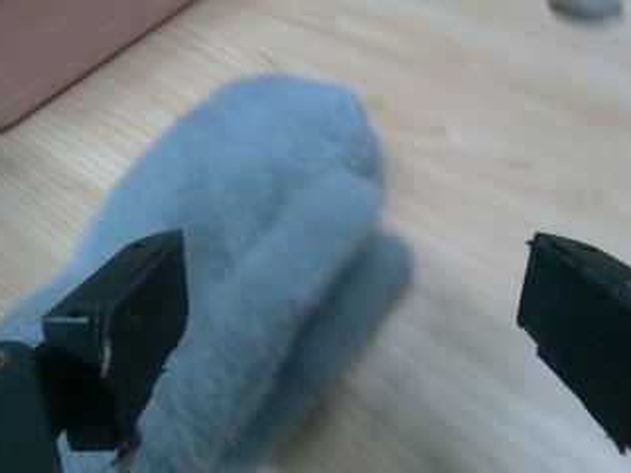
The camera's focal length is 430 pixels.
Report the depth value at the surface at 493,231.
20.4 centimeters
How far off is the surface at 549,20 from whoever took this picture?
29.2 centimeters
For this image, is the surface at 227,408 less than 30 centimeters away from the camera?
yes
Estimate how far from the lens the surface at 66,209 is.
22.5 centimeters
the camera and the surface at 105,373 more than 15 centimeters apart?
no
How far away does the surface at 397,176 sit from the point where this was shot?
22.5 centimeters
